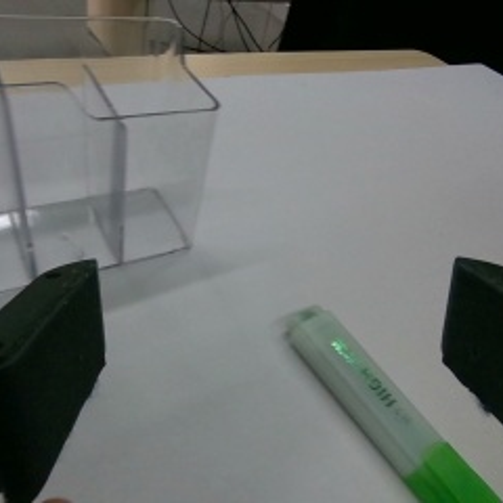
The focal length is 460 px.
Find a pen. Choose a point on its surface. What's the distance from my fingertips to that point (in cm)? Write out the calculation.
Where the fingertips would meet: at (277, 282), depth ≈ 11.4 cm
Pen: at (441, 478), depth ≈ 17.2 cm
Ahead = object depth - fingertip depth = 17.2 - 11.4 = 5.8 cm
Right of the fingertips ≈ 6.7 cm
Down from the fingertips ≈ 7.9 cm
Distance = √(ahead² + right² + down²) = √(5.8² + 6.7² + 7.9²) = 11.9 cm
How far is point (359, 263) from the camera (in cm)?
27.3
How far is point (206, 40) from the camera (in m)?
1.99
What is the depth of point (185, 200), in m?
0.22
